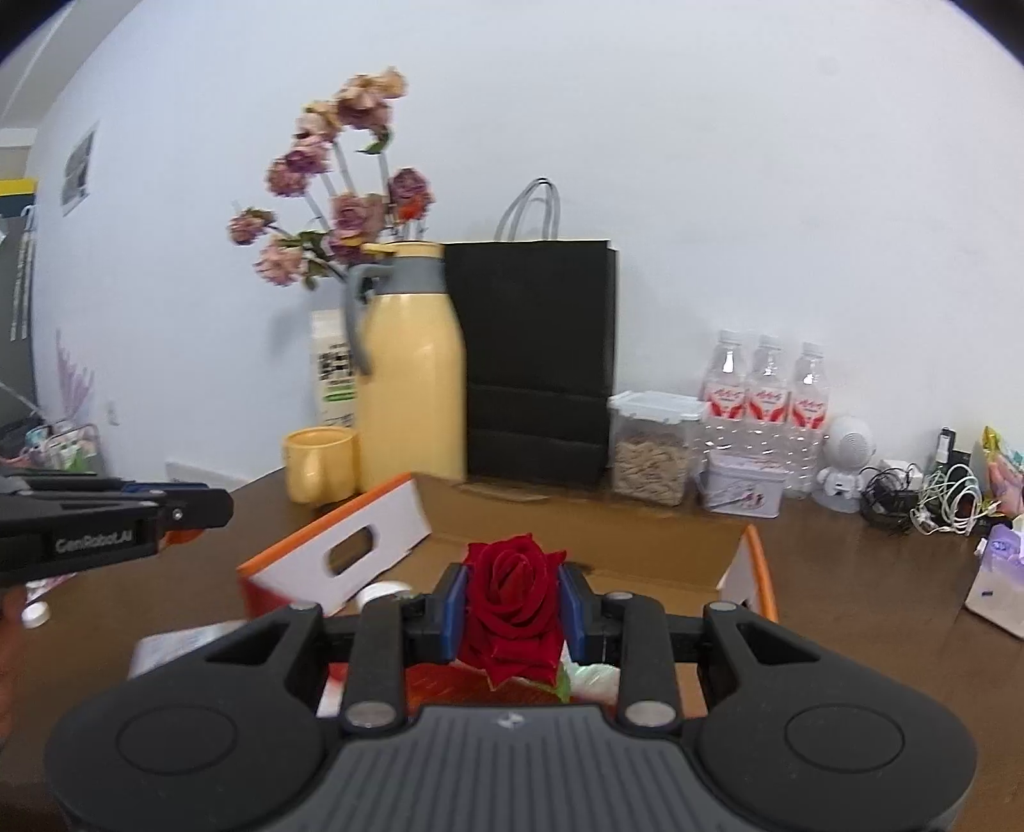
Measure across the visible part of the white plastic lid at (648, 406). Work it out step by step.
Actual size ≈ 12.2 cm
Edges: (608, 400), (703, 414)
Apparent size = √((703 - 608)² + (414 - 400)²) = 96 px
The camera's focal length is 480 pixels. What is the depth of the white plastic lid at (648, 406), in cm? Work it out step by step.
Distance from the camera = focal length × actual size / apparent size = 480 × 12.2 / 96 = 61.0 cm
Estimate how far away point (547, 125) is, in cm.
61.2
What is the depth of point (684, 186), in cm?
58.2
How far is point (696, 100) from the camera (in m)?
0.526
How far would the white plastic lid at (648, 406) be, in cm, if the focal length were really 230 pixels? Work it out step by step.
Distance from the camera = focal length × actual size / apparent size = 230 × 12.2 / 96 = 29.2 cm
